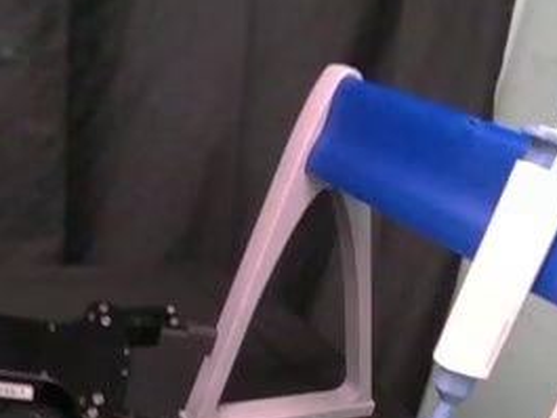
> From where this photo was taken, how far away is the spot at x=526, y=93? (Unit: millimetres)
Around 975mm.
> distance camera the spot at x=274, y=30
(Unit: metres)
That's 0.909m.
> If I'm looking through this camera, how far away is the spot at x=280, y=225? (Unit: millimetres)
Approximately 579mm.
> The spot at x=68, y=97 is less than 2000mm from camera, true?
Yep.
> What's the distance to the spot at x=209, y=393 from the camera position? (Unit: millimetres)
Its depth is about 595mm.
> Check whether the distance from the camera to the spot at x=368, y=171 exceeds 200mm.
Yep.
